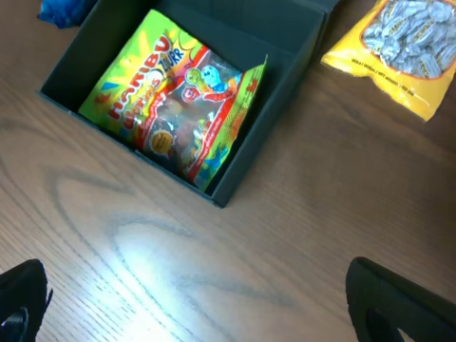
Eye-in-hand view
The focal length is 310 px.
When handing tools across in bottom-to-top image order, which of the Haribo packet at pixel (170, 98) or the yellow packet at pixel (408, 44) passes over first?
the Haribo packet
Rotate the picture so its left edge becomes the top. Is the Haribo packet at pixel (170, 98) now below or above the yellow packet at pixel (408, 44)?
above
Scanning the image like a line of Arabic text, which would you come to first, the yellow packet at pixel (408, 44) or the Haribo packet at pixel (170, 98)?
the yellow packet
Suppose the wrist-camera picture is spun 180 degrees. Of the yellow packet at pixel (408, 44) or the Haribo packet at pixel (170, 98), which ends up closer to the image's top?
the Haribo packet
